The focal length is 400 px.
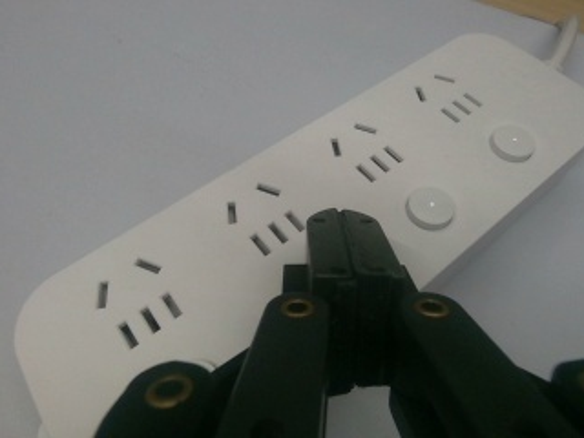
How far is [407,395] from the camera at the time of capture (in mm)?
69

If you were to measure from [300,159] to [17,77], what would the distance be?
0.538 ft

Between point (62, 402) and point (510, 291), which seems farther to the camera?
point (510, 291)

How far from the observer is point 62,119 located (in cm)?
18.5

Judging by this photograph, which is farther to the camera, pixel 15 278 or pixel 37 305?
pixel 15 278

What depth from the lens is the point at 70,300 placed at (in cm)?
10.7

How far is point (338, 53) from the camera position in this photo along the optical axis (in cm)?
21.2

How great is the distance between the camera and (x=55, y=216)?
0.517 ft

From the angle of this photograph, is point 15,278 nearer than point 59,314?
No

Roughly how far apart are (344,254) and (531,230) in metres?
0.111

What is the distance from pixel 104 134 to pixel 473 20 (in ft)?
0.687

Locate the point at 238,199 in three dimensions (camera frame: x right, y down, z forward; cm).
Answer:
(-1.7, -0.6, 12.7)

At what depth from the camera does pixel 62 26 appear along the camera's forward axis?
0.223 metres

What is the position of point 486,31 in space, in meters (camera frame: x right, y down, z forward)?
(0.109, -0.105, 0.220)

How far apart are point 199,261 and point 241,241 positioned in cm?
1.3

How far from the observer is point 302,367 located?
0.058 meters

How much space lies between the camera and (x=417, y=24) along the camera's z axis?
0.226 meters

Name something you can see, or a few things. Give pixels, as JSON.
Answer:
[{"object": "strip", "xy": [302, 219]}]
